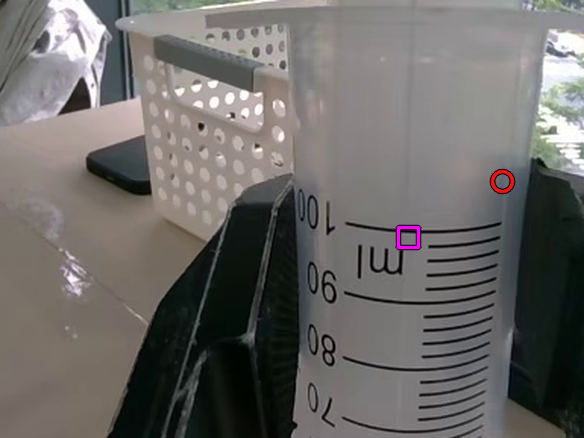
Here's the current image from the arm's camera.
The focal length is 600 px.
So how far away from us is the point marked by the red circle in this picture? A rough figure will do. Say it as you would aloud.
eight centimetres
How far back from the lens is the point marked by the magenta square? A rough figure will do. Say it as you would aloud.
eight centimetres
